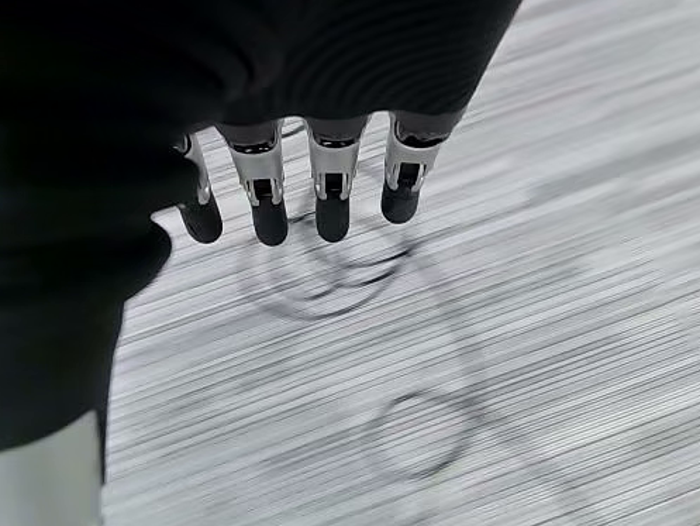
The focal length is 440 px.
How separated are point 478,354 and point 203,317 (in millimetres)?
414

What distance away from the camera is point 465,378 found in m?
0.61

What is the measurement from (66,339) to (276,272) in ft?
2.04

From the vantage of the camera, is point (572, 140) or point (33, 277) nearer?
point (33, 277)

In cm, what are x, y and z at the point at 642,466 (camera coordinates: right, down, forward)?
(34.8, 24.2, 54.7)

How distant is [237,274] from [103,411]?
60.2cm

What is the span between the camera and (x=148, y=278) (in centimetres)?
8.0

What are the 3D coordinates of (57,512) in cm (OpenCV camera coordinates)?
(-10.0, 8.6, 14.7)

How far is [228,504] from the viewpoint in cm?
60.9

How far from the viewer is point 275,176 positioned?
19.8cm

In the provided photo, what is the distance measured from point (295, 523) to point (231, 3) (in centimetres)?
65.4

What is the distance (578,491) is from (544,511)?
0.05 metres

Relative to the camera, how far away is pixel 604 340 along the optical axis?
58.5 centimetres

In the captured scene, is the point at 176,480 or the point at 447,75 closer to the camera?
the point at 447,75

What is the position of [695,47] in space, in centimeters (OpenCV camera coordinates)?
(50.3, -31.5, 67.5)

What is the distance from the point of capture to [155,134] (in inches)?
2.77

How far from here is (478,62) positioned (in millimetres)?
96

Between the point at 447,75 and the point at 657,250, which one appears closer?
the point at 447,75

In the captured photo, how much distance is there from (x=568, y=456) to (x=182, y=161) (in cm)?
62.1

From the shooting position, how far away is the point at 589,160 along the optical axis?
2.139 feet

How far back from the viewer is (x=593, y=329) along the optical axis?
59.0cm
